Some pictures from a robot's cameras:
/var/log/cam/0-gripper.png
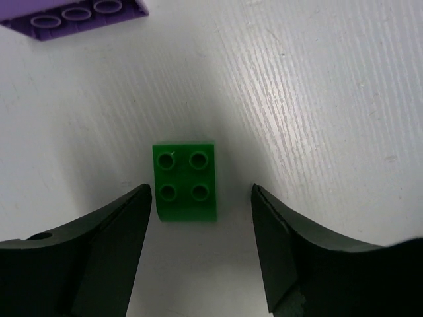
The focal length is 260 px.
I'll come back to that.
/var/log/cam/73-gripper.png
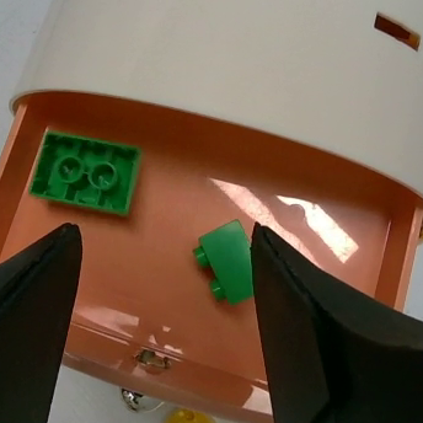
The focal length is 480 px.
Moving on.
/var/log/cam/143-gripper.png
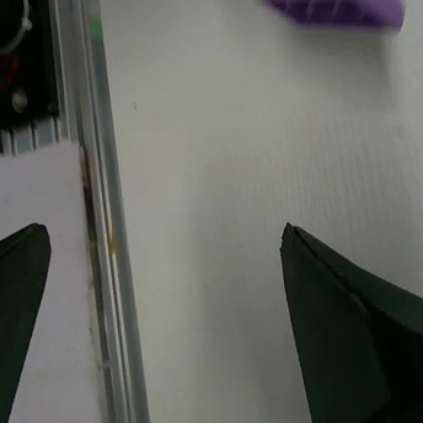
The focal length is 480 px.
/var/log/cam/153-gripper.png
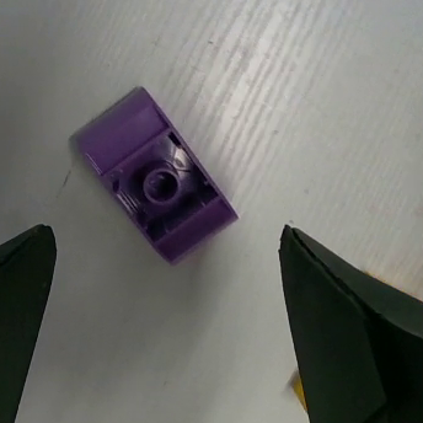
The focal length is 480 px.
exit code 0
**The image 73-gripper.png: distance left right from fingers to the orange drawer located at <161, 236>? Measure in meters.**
Estimate: 0.006 meters left.

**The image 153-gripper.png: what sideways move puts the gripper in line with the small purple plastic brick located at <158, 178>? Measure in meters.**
0.004 meters left, more or less.

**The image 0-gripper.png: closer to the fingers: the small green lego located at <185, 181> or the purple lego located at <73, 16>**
The small green lego is nearest.

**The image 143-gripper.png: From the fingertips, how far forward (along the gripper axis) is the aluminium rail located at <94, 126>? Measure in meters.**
0.204 meters in the pointing direction.

